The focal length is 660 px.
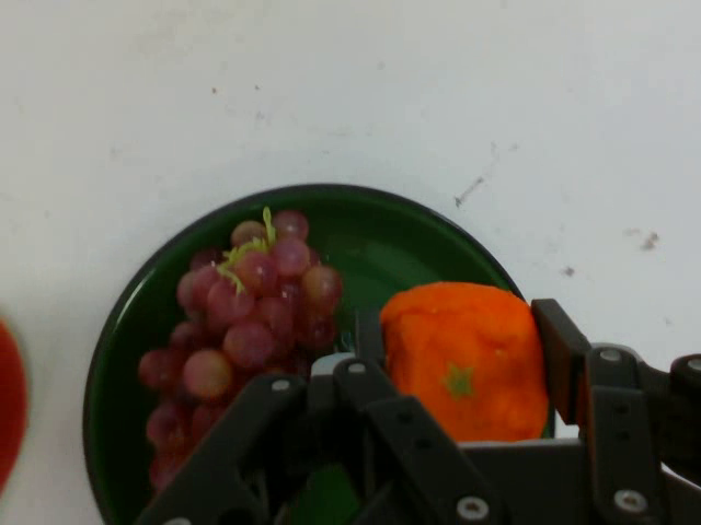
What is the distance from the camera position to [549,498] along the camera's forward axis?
10.3cm

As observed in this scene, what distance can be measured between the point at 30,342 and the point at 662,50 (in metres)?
0.40

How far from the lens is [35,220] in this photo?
1.245 feet

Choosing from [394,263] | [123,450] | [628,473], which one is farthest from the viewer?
[394,263]

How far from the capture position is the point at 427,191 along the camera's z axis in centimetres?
37.9

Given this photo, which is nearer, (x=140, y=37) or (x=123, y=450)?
(x=123, y=450)

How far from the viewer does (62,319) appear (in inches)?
14.31

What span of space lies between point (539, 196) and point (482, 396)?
22.5 cm

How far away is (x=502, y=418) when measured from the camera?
174 mm

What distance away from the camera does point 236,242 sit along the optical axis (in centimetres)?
32.9

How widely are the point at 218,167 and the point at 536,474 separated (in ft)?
1.02

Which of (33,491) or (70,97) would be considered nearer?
(33,491)

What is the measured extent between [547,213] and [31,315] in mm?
290

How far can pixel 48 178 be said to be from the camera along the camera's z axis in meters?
0.39

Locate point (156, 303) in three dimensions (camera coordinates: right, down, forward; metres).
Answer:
(-0.099, 0.021, 0.339)

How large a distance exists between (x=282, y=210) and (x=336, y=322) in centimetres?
6.6

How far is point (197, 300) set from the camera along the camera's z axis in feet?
1.01

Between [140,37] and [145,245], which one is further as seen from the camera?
[140,37]

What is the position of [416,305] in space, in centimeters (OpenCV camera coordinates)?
(1.9, 1.3, 19.4)

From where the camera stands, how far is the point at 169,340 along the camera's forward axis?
0.35 meters

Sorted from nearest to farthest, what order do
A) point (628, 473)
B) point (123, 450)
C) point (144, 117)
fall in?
1. point (628, 473)
2. point (123, 450)
3. point (144, 117)

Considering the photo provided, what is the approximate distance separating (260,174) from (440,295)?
21.2 centimetres

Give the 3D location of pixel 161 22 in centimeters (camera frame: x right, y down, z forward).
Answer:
(-11.7, -14.8, 41.1)
